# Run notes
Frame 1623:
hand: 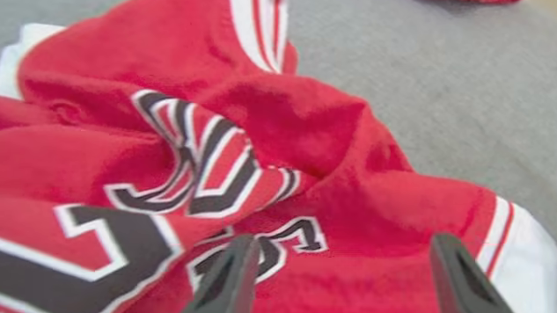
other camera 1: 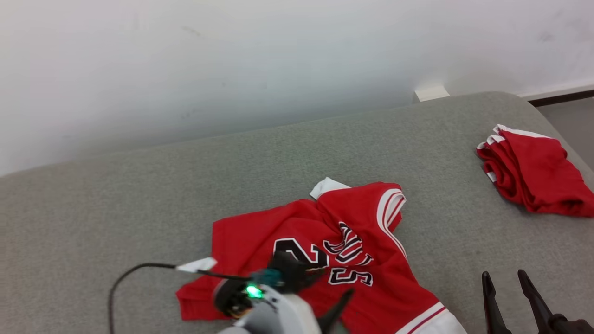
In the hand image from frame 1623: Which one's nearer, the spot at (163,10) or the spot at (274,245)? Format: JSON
{"answer": "spot at (274,245)"}

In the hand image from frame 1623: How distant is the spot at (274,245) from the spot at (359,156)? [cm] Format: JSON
{"answer_cm": 4.7}

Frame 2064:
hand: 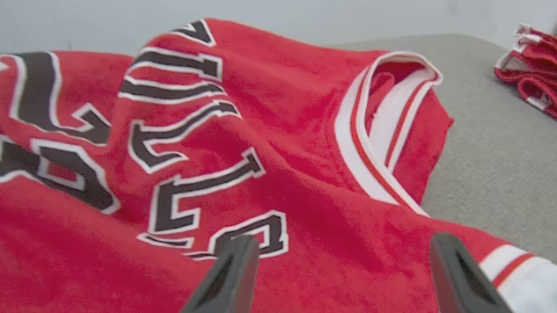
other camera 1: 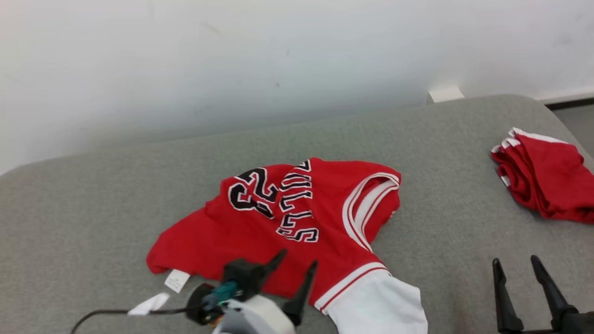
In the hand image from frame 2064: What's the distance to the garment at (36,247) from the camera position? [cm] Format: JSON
{"answer_cm": 15.5}

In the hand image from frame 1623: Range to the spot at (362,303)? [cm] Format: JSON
{"answer_cm": 15.9}

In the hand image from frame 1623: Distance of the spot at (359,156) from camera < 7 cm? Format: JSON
{"answer": false}

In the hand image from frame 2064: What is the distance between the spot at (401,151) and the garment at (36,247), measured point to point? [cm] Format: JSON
{"answer_cm": 17.0}

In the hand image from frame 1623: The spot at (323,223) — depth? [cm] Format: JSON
{"answer_cm": 17.3}

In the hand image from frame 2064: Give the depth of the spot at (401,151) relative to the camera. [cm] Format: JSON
{"answer_cm": 23.0}

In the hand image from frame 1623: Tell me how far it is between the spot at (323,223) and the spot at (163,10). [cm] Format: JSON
{"answer_cm": 11.3}

